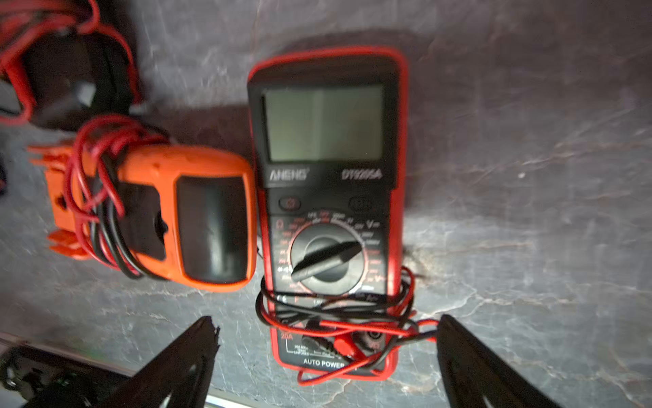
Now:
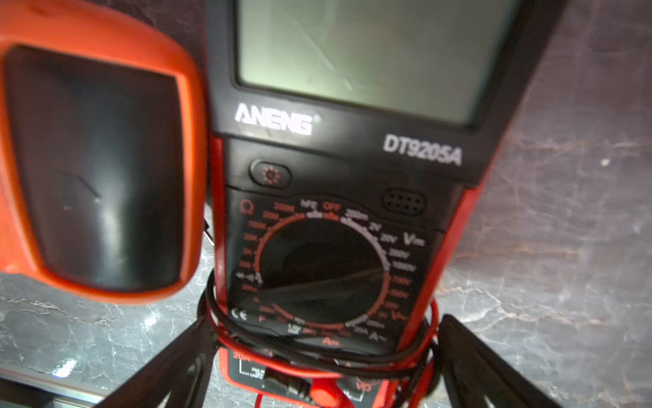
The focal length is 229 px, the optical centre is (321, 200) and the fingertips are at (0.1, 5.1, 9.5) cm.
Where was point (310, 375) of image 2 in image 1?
[332, 334]
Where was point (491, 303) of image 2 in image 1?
[469, 291]
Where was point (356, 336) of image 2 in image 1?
[357, 299]
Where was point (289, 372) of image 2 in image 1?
[317, 335]
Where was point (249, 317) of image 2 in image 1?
[288, 299]
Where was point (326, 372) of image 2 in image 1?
[341, 326]
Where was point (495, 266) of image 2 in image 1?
[463, 261]
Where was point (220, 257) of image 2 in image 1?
[268, 261]
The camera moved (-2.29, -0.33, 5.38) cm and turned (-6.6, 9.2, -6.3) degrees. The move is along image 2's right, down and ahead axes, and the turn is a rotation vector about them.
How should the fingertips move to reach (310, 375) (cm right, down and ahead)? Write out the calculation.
Match in image 1: (332, 334)
Lens distortion: small
With the camera's turn undone = (332, 334) rotated by (6.6, -9.2, 6.3) degrees = (283, 300)
Parallax in y = 300 - 375 = -75 px
Pixels from centre = 300 - 200 = 100 px
Depth = (focal length * move down - pixels from centre * move ahead) / parallax = (229 * (-0.33) - 100 * 5.38) / (-75) = (-75.57 - 538) / (-75) = -613.57 / (-75) = 8.2 cm
Right of the camera ~ -0.4 cm
Down from the camera ~ 5.9 cm
Offset = (right, down, depth) - fingertips = (-0.4, 5.9, 8.2) - (0.1, 5.1, 9.5) = (-0.5, 0.8, -1.3) cm
Would closing now pinch that exact spot? yes
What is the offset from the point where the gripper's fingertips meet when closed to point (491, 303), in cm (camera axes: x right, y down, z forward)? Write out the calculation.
Match in image 1: (469, 291)
Lens distortion: small
With the camera's turn undone = (469, 291) rotated by (6.6, -9.2, 6.3) degrees = (409, 268)
Parallax in x = 409 - 491 = -82 px
Pixels from centre = 409 - 321 = 88 px
Depth = (focal length * move right - pixels from centre * move ahead) / parallax = (229 * (-2.29) - 88 * 5.38) / (-82) = (-524.41 - 473.44) / (-82) = -997.85 / (-82) = 12.2 cm
Right of the camera ~ 9.1 cm
Down from the camera ~ 5.2 cm
Offset = (right, down, depth) - fingertips = (9.1, 5.2, 12.2) - (0.1, 5.1, 9.5) = (9.0, 0.1, 2.7) cm
Would closing now pinch that exact spot? no
